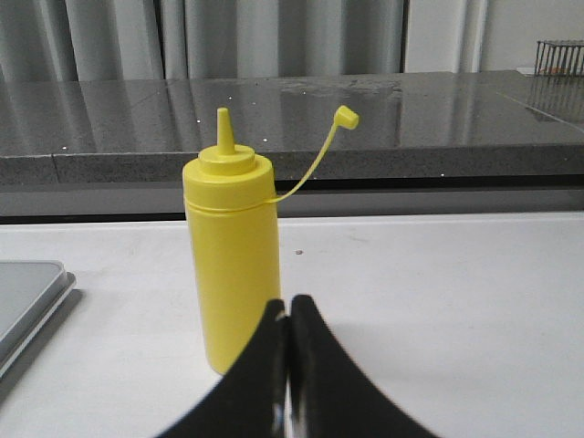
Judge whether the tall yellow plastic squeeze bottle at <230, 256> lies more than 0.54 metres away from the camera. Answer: no
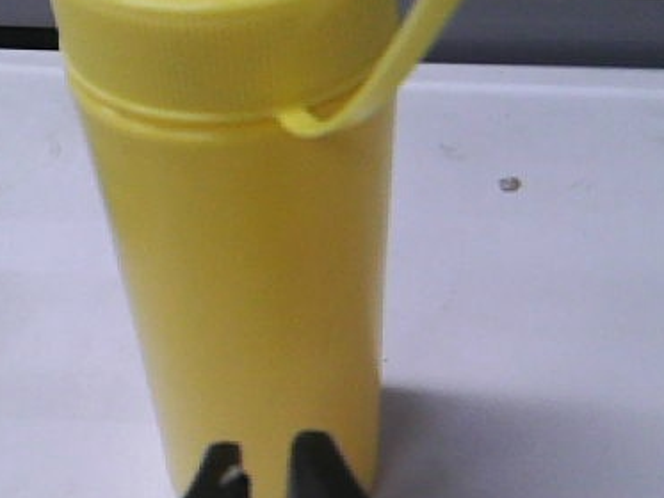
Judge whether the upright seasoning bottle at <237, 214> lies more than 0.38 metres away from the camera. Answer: no
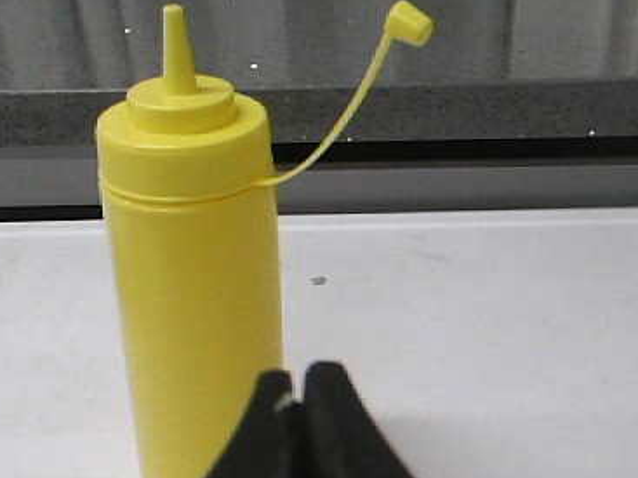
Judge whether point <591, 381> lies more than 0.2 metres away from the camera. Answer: yes
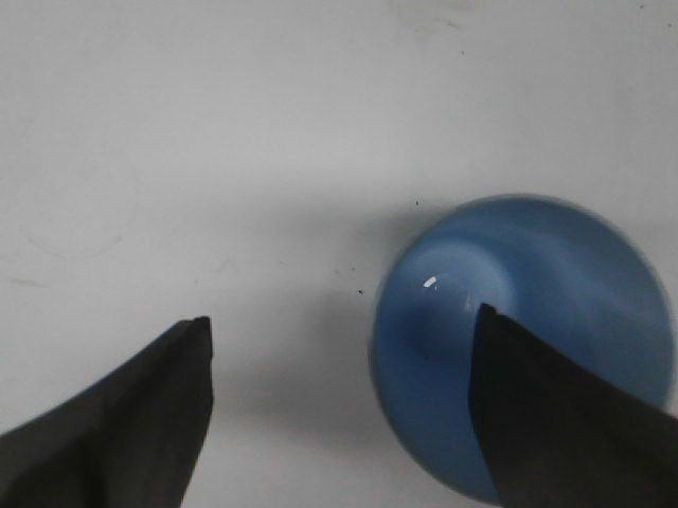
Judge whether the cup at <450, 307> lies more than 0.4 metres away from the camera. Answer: no
